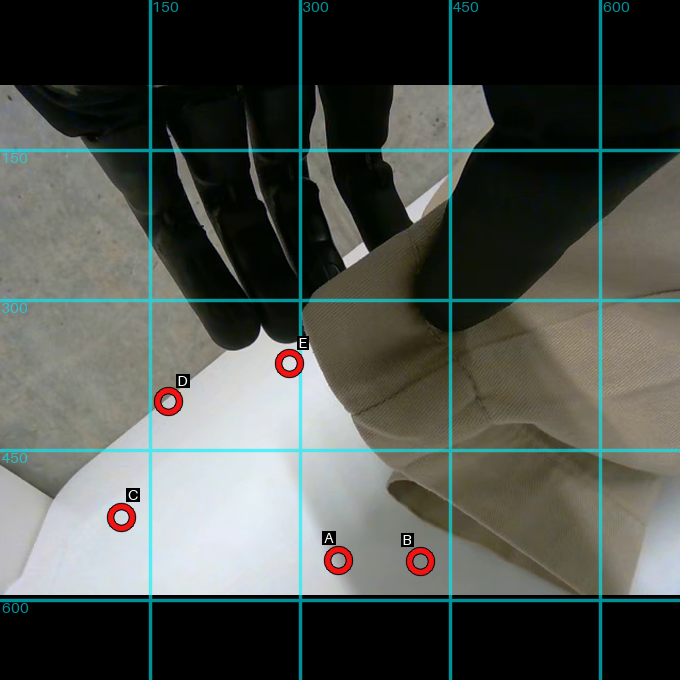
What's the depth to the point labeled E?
447 mm
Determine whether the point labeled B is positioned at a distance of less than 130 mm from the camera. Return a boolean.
False
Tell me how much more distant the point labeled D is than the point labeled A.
366 mm
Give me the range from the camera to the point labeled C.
403 mm
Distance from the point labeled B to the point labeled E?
280 mm
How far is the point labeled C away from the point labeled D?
207 mm
